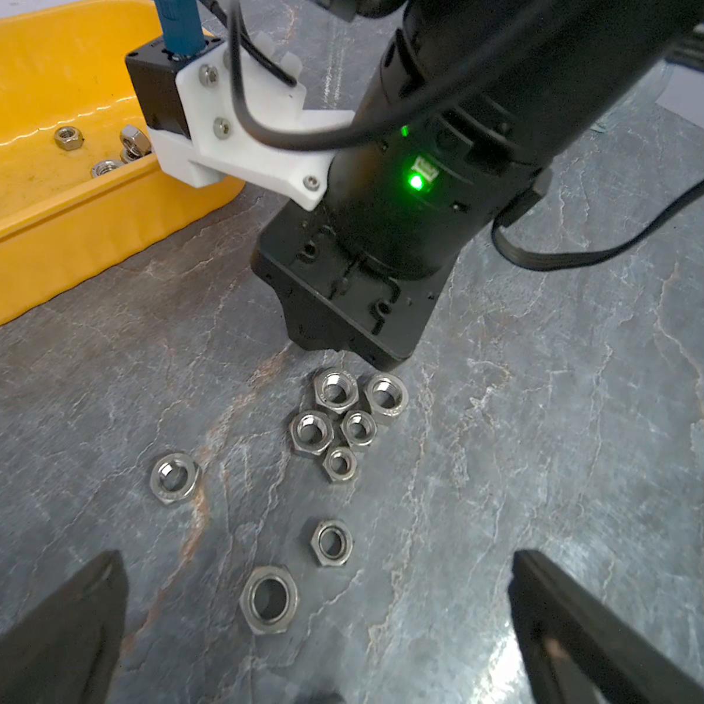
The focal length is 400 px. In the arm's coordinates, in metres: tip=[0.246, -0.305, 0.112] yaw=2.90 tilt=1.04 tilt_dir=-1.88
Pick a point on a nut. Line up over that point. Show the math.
Nut: at (270, 599)
Going straight down, the gripper lands at: (289, 591)
Offset right in the picture ≈ -0.008 m
Offset up in the picture ≈ -0.003 m
Picture right, in the arm's axes = (cos(yaw), sin(yaw)) = (cos(2.90), sin(2.90)) = (-0.971, 0.239)
Picture up, in the arm's axes = (-sin(yaw), cos(yaw)) = (-0.239, -0.971)
Move = offset right * picture right + offset up * picture up = -0.008 * (-0.971, 0.239) + (-0.003) * (-0.239, -0.971) = (0.008, 0.001) m
Goal = tip + move = (0.246, -0.305) + (0.008, 0.001) = (0.254, -0.304) m
Length of the move = sqrt(0.008^2 + 0.001^2) = 0.008 m
Lined up already (within 0.02 m)? 0.008 < 0.02, so yes
